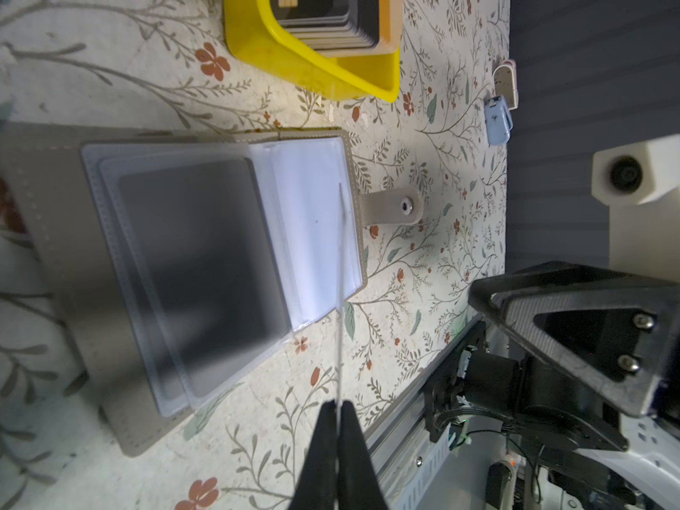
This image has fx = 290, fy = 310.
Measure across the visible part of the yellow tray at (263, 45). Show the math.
Real size: about 9.3 cm
Edge pixels: (225, 20), (399, 87)
Size in pixels = sqrt((399 - 225)^2 + (87 - 20)^2) = 186 px
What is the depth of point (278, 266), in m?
0.14
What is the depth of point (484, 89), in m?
0.41
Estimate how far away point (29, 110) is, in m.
0.09
